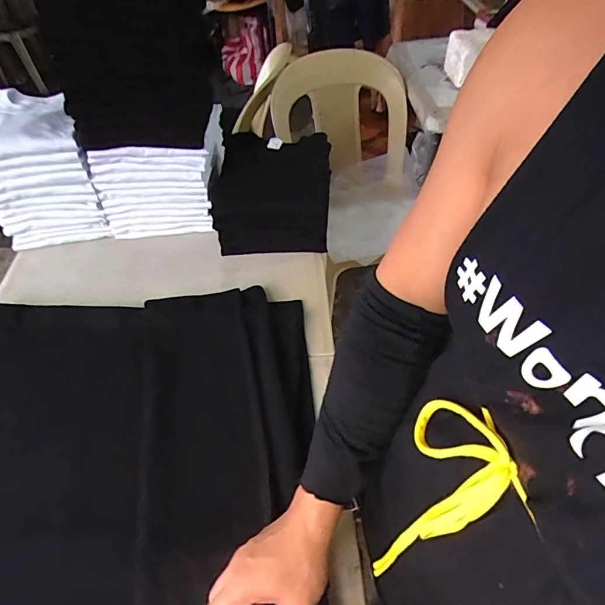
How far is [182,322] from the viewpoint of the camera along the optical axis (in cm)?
70.4

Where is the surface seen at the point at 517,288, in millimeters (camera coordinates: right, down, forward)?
(107, -7, 210)

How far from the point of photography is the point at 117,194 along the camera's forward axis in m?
0.822

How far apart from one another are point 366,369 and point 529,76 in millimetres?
245

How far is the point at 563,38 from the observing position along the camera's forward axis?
20.1cm

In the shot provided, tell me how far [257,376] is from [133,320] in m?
0.226

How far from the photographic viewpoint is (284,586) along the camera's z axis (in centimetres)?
36.8

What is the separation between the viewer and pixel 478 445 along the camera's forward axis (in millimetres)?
258

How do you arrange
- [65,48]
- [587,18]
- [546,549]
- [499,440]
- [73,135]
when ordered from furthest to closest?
1. [73,135]
2. [65,48]
3. [499,440]
4. [546,549]
5. [587,18]

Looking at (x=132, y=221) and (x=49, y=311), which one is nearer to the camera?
(x=49, y=311)

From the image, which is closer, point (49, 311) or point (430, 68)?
point (49, 311)

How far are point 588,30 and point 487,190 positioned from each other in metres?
0.084

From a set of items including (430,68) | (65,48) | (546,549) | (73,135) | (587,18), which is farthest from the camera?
(430,68)

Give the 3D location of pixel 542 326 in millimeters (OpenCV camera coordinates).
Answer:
(115, 12, 201)

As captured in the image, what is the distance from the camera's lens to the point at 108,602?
0.464m

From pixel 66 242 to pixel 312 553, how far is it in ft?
2.598

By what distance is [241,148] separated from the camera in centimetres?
88.4

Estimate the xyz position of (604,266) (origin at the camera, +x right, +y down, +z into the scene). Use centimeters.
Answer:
(12.3, -1.5, 17.1)

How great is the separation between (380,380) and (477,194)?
183mm

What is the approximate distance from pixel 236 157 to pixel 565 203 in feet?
2.565

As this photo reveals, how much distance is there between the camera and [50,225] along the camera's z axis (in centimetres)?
84.8

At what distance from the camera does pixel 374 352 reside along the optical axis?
37.2cm

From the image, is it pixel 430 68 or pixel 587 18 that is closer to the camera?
pixel 587 18
